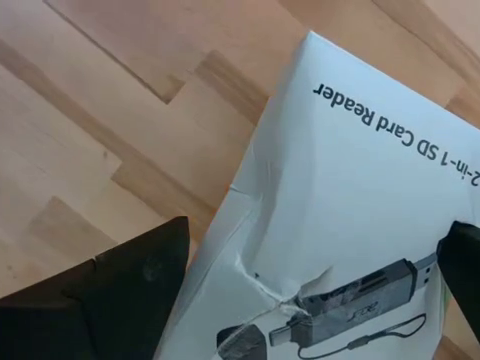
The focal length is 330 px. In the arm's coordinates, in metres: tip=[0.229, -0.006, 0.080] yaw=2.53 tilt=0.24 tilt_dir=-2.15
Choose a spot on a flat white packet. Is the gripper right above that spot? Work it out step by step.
Flat white packet: pixel (371, 190)
Where the gripper would land: (320, 235)
Offset right in the image ≈ 0.013 m
Offset up in the image ≈ 0.018 m
Image right, in the arm's axes = (cos(yaw), sin(yaw)) = (cos(2.53), sin(2.53)) = (-0.819, 0.574)
Image up, in the arm's axes = (-sin(yaw), cos(yaw)) = (-0.574, -0.819)
Move = offset right * image right + offset up * image up = 0.013 * (-0.819, 0.574) + 0.018 * (-0.574, -0.819) = (-0.021, -0.007) m
Goal = tip + move = (0.229, -0.006) + (-0.021, -0.007) = (0.208, -0.013) m
Distance to move = sqrt((-0.021)^2 + (-0.007)^2) = 0.022 m
Lined up (within 0.02 m)? 0.022 >= 0.02, so no
